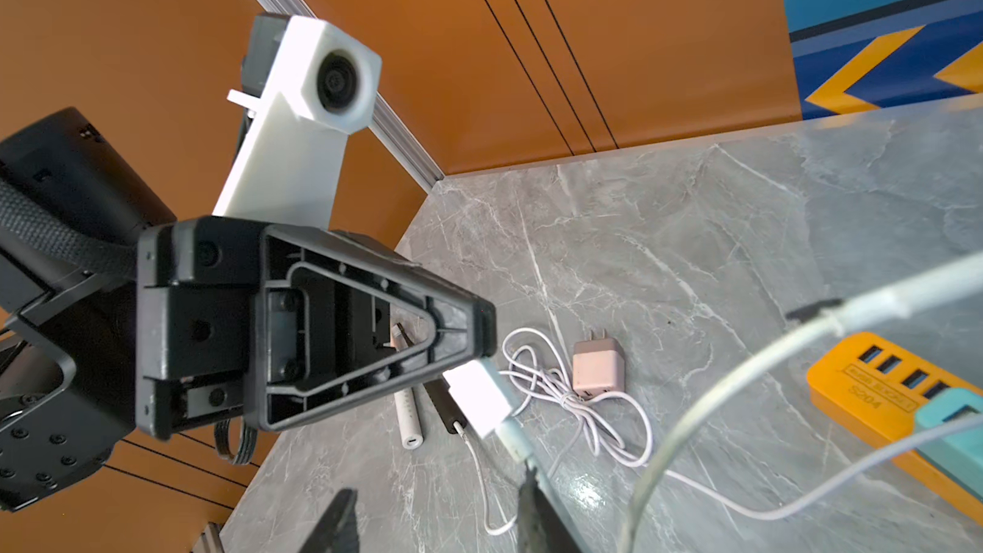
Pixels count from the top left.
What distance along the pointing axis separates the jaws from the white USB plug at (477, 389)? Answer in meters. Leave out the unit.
0.030
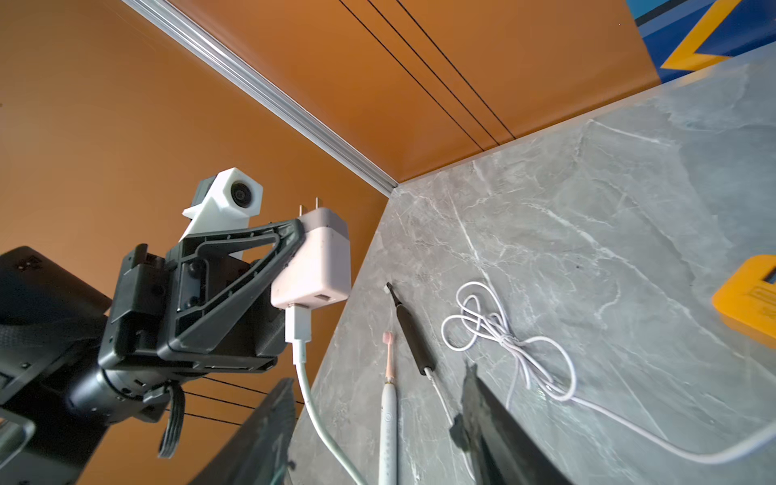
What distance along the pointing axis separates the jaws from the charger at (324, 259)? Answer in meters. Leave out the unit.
0.056
